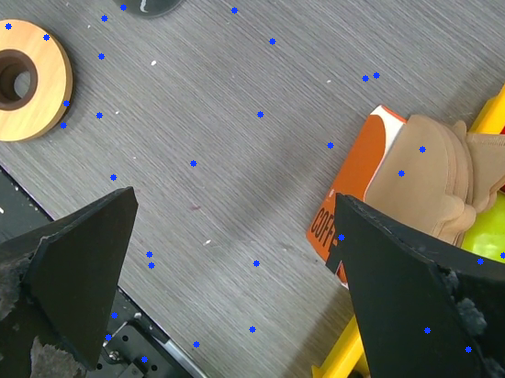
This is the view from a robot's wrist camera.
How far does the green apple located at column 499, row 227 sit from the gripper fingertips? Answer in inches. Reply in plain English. 8.8 in.
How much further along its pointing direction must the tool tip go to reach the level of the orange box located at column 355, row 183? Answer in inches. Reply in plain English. About 3.0 in, forward only.
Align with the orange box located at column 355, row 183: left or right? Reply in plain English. Pretty sure it's right.
